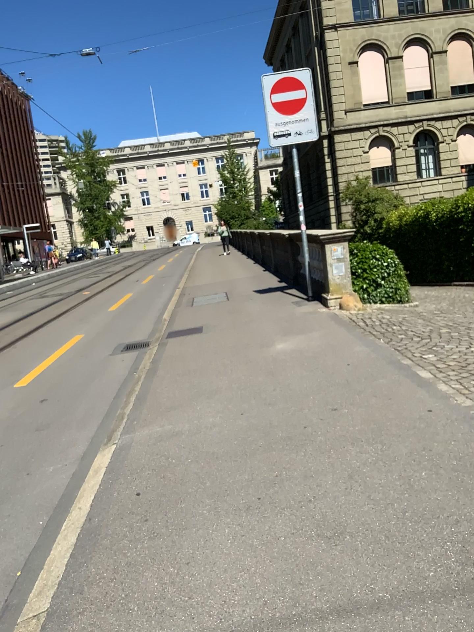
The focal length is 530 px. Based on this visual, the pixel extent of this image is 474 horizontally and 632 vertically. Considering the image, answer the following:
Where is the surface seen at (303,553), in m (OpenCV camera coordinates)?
(0.28, 1.01, 2.23)

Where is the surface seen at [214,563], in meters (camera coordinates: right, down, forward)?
(-0.10, 1.06, 2.27)

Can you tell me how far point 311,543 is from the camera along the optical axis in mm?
2293

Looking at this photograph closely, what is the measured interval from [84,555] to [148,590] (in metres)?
0.49

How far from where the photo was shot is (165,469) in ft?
10.6

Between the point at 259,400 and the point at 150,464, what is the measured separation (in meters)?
1.13

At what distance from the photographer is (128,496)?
9.76 ft

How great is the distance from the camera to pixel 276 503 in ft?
8.71

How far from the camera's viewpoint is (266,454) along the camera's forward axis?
3.23 m

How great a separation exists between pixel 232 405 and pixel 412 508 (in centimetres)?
190

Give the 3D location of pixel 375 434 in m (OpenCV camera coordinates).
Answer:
(0.84, 0.73, 3.23)

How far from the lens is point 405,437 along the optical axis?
3.13m

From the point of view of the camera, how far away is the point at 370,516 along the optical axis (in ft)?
7.95

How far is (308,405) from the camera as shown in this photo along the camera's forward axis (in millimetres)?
3895

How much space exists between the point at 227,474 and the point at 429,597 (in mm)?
1391

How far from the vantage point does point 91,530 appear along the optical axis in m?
2.70
